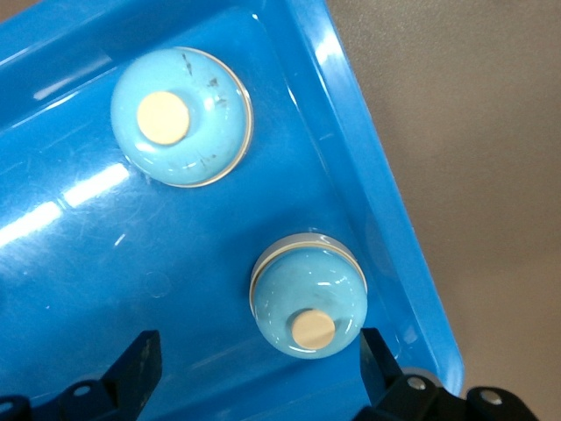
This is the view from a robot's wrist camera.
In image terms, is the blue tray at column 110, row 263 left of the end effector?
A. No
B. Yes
B. Yes
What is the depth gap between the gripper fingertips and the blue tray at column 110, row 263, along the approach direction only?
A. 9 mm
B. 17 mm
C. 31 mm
C. 31 mm
